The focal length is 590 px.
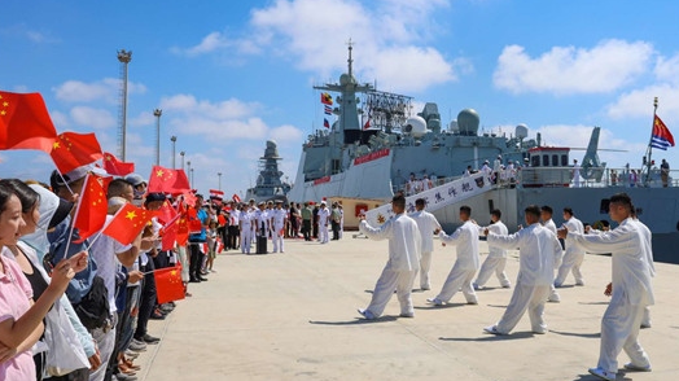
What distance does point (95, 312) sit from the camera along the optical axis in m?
3.78

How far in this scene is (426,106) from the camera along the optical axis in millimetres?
41247

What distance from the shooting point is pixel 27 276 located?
2869mm

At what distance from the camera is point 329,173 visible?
47841 mm

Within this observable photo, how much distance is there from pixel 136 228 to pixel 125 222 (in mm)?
96

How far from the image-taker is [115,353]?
17.0 ft

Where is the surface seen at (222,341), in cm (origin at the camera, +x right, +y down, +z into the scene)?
(-135, 176, 703)

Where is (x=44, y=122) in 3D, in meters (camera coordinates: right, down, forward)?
(-1.60, -0.37, 3.39)

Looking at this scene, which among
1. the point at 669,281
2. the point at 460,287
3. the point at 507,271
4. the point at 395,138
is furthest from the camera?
the point at 395,138

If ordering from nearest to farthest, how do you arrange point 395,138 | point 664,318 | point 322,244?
point 664,318
point 322,244
point 395,138

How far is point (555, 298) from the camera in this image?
9764 mm

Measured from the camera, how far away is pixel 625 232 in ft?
17.3

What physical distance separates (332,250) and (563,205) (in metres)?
9.83

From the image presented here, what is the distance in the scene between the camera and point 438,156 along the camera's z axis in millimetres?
33125

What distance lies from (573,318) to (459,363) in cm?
327

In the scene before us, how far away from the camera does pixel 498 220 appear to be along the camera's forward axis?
34.8 ft

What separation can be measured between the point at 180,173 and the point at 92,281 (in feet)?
12.2

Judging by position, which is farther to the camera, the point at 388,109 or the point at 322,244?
the point at 388,109

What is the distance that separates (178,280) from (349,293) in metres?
5.84

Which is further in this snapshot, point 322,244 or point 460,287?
point 322,244

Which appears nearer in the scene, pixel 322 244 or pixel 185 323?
pixel 185 323

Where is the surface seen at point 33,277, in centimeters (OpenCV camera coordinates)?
(-141, 41, 288)

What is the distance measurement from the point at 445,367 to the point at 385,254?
13029 millimetres
